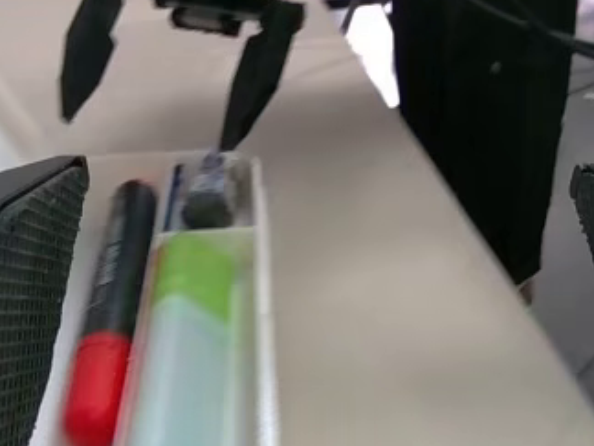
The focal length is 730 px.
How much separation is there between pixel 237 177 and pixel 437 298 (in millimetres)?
100

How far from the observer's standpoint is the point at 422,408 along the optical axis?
0.715 feet

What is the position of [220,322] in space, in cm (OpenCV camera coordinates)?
(-2.4, 3.1, 23.4)

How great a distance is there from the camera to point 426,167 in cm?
33.4

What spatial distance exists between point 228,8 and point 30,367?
27.8 centimetres

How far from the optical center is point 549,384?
228 millimetres

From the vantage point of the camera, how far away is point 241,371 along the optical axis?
0.222 m

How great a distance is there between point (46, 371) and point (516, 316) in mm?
196

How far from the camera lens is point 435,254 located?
282 mm

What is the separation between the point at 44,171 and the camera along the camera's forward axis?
0.092m

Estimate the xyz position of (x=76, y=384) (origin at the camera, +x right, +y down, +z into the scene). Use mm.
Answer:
(-63, 46, 213)

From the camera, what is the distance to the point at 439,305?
0.257m

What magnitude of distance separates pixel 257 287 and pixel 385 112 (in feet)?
0.534

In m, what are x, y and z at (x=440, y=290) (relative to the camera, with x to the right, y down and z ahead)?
(0.051, 0.024, 0.264)

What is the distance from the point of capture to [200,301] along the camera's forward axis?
23.6 centimetres

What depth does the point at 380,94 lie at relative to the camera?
1.326ft

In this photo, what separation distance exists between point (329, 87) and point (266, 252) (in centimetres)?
17.7
